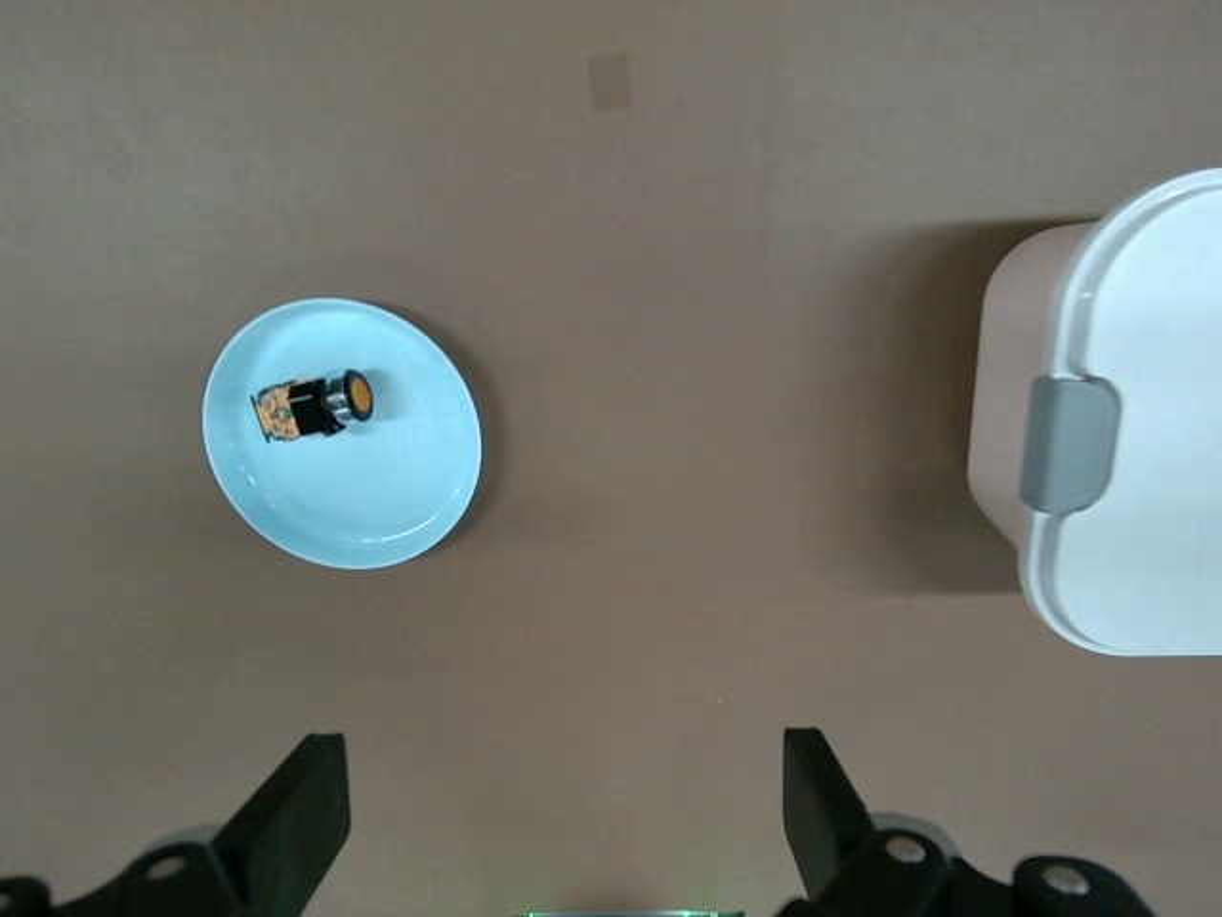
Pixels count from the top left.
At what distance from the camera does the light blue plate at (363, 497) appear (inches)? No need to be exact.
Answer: Depth: 20 inches.
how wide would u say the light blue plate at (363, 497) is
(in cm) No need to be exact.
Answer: About 19 centimeters across.
